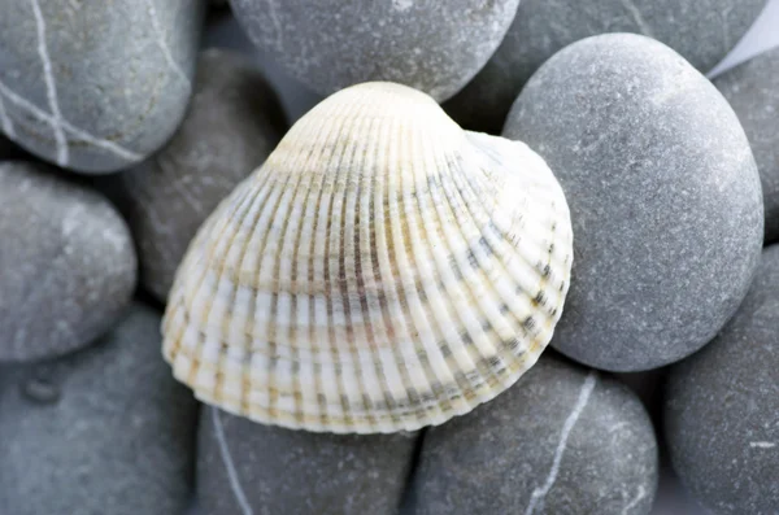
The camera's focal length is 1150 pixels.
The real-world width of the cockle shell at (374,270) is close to 5 cm.
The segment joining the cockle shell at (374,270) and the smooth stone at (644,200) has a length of 3 cm.
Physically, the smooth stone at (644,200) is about 4 cm in length.
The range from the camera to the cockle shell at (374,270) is 13 cm.
